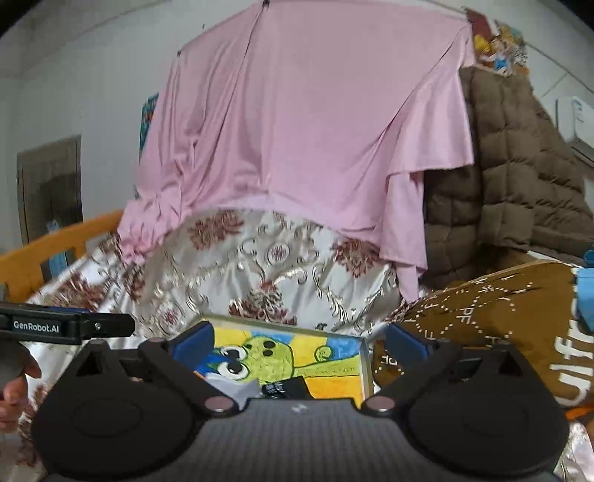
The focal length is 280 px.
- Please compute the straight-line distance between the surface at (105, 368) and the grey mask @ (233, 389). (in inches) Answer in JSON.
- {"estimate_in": 13.1}
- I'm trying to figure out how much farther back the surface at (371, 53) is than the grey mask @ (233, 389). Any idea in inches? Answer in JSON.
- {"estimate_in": 18.2}
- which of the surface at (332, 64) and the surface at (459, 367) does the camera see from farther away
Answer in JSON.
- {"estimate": "surface at (332, 64)"}
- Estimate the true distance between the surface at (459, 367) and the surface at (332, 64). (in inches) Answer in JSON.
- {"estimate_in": 42.9}
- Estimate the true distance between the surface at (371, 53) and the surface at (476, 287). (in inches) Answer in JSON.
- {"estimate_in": 36.5}
